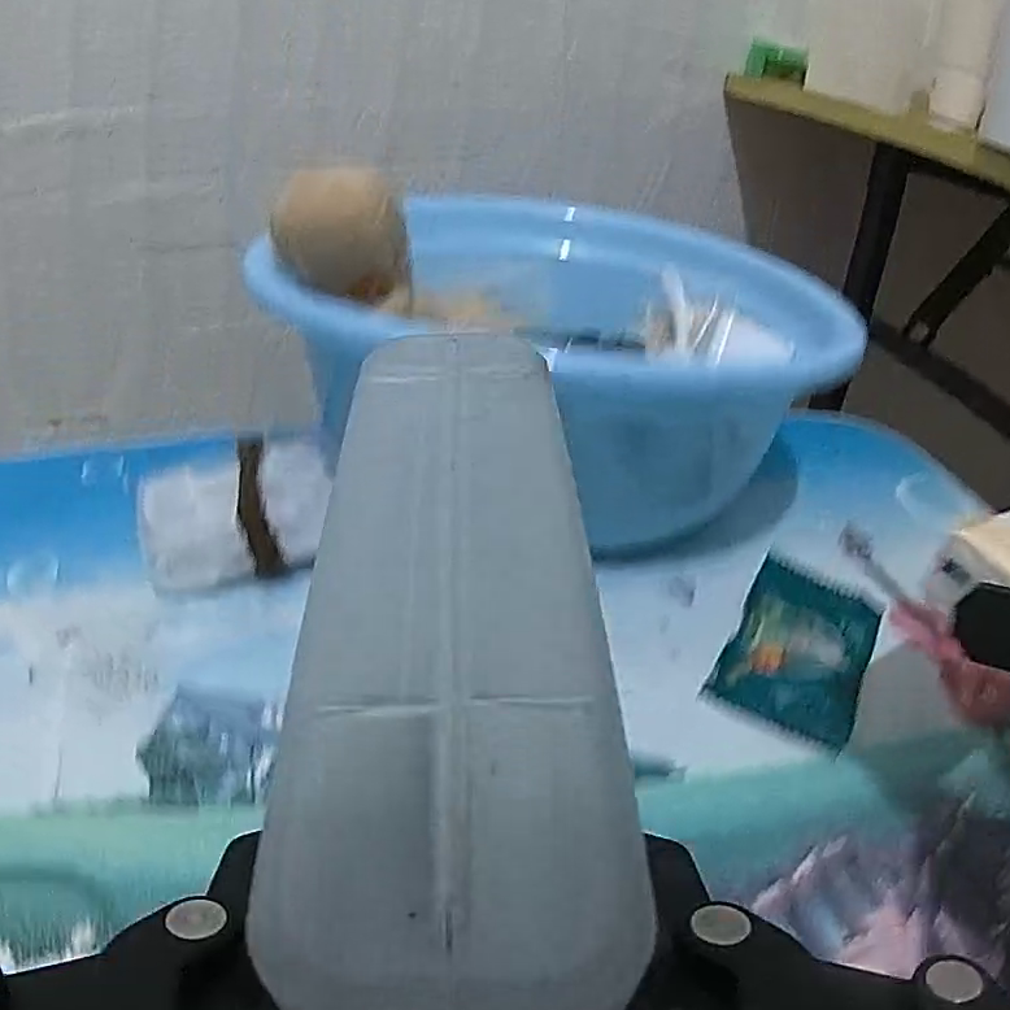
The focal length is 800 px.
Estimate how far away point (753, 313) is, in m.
0.360
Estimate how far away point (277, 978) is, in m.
0.059
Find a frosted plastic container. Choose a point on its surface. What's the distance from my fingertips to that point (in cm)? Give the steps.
Where the fingertips would meet: at (450, 771), depth ≈ 13.1 cm
Frosted plastic container: at (451, 930), depth ≈ 5.7 cm
Forward = object depth − fingertip depth = 5.7 − 13.1 = -7.4 cm
Right of the fingertips ≈ 0.0 cm
Down from the fingertips ≈ -0.6 cm
Total distance = √(forward² + right² + down²) = √((-7.4)² + 0.0² + (-0.6)²) = 7.4 cm
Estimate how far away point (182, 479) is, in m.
0.286
